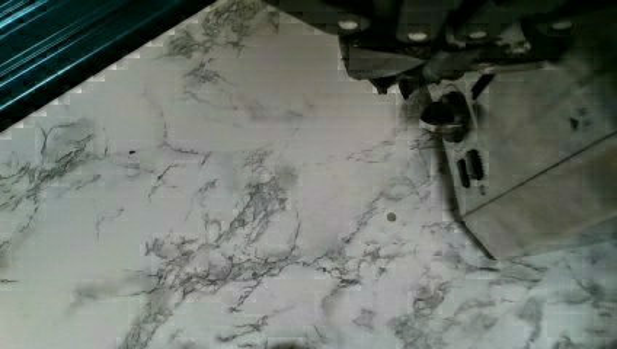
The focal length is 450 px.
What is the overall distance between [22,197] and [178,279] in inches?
4.50

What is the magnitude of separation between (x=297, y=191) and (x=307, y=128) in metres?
0.045

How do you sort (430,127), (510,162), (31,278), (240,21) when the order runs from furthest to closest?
1. (240,21)
2. (31,278)
3. (430,127)
4. (510,162)

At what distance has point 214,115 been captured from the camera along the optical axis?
307 mm

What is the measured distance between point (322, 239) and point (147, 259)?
0.108m

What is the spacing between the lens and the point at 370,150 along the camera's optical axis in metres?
0.304

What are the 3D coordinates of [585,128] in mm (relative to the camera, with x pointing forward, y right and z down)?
(154, 93, -14)

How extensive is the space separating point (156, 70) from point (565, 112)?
25.9 centimetres

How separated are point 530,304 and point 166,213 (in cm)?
23.3

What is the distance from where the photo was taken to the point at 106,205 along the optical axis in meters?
0.285

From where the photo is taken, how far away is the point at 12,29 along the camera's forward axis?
1.059 ft

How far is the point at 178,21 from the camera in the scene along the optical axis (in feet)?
1.084

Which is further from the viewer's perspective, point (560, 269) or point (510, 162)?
point (560, 269)

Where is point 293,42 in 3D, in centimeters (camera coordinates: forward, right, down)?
(32.8, -1.6, -9.3)

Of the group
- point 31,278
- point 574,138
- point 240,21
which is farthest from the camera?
point 240,21

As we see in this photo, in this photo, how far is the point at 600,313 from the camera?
0.907 ft

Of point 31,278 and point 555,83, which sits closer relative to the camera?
point 555,83

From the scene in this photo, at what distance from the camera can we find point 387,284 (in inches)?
10.90

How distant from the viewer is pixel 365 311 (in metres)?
0.271

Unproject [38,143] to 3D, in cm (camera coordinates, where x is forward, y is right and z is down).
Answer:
(29.7, -18.2, -1.8)

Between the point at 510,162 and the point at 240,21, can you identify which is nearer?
the point at 510,162

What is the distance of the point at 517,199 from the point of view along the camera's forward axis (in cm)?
20.4

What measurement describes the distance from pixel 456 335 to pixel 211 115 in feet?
0.688
